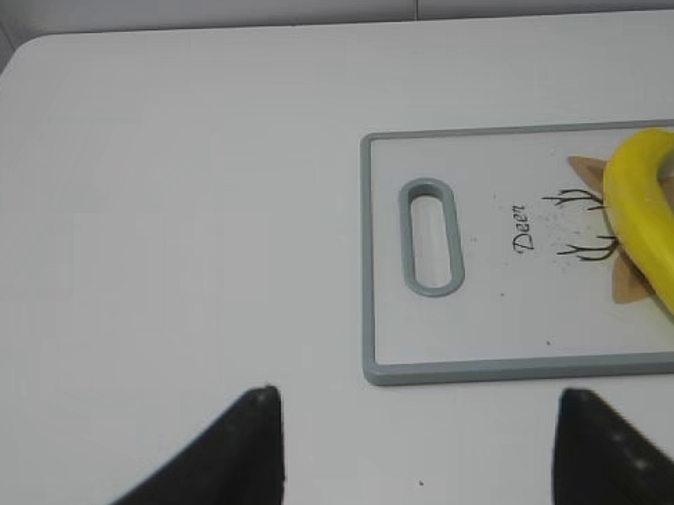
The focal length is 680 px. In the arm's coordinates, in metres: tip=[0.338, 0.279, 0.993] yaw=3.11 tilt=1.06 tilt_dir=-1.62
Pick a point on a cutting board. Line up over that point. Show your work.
Cutting board: pixel (540, 349)
Where the gripper would land: below the image
Error right in the image ≈ 0.087 m
Error up in the image ≈ 0.171 m
Image right, in the arm's axes = (cos(yaw), sin(yaw)) = (cos(3.11), sin(3.11)) = (-1.000, 0.032)
Image up, in the arm's axes = (-sin(yaw), cos(yaw)) = (-0.032, -1.000)
Move = error right × image right + error up × image up = 0.087 × (-1.000, 0.032) + 0.171 × (-0.032, -1.000) = (-0.092, -0.168) m
Goal = tip + move = (0.338, 0.279) + (-0.092, -0.168) = (0.246, 0.111) m
Length of the move = √((-0.092)² + (-0.168)²) = 0.192 m
Lined up already (within 0.02 m)? 0.192 ≥ 0.02, so no
